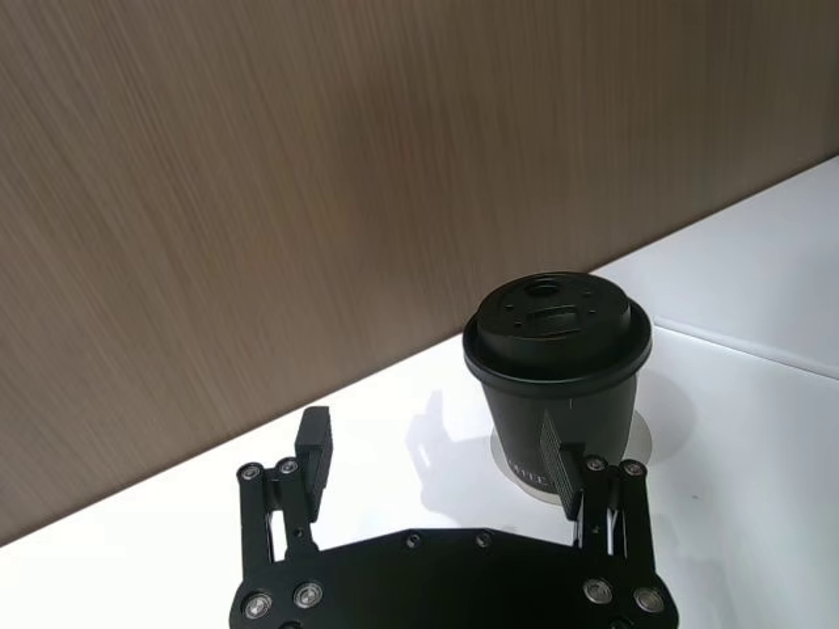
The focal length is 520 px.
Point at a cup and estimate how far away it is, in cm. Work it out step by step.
Pixel: (557, 343)
Edges: (489, 404), (650, 338)
Span in the image = √((650 − 489)² + (404 − 338)²) = 174 px
True span ≈ 7.5 cm
Depth = focal length × true span ÷ span in the image = 520 × 7.5 ÷ 174 = 22.4 cm
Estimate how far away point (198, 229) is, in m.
0.320
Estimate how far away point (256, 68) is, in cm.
30.1
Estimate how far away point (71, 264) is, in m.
0.299
